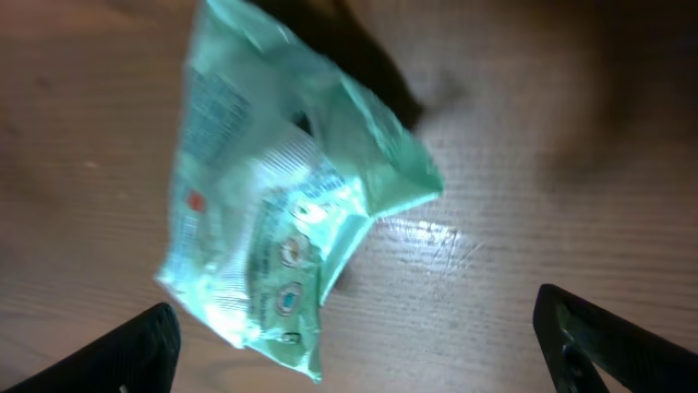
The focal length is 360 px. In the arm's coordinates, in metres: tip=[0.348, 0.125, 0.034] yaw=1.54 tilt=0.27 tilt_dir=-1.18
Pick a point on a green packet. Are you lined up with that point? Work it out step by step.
Green packet: at (301, 163)
Going straight down, the gripper lands at: (376, 226)
Offset right in the picture ≈ -0.012 m
Offset up in the picture ≈ 0.044 m
Picture right, in the arm's axes = (cos(yaw), sin(yaw)) = (cos(1.54), sin(1.54)) = (0.031, 1.000)
Picture up, in the arm's axes = (-sin(yaw), cos(yaw)) = (-1.000, 0.031)
Move = offset right × picture right + offset up × picture up = -0.012 × (0.031, 1.000) + 0.044 × (-1.000, 0.031) = (-0.044, -0.011) m
Goal = tip + move = (0.348, 0.125) + (-0.044, -0.011) = (0.304, 0.114) m
Length of the move = √((-0.044)² + (-0.011)²) = 0.045 m
Lined up (within 0.02 m)? 0.045 ≥ 0.02, so no
